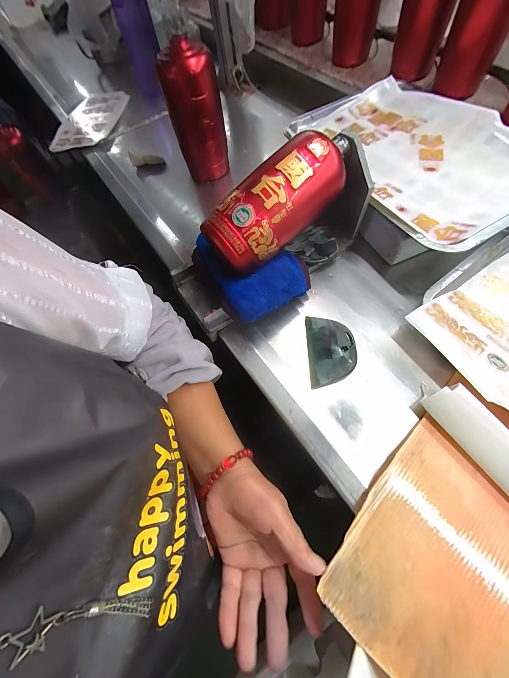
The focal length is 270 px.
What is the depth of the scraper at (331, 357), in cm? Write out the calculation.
Endpoints: (314, 317), (314, 389)
Physical span ≈ 8.7 cm
Span in the image = 389 − 317 = 72 px
Distance = focal length × physical span / span in the image = 270 × 8.7 / 72 = 32.6 cm
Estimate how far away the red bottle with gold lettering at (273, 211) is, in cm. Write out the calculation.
Endpoints: (218, 255), (336, 146)
Physical span ≈ 17.9 cm
Span in the image = √((336 − 218)² + (255 − 146)²) = 161 px
Distance = focal length × physical span / span in the image = 270 × 17.9 / 161 = 30.0 cm
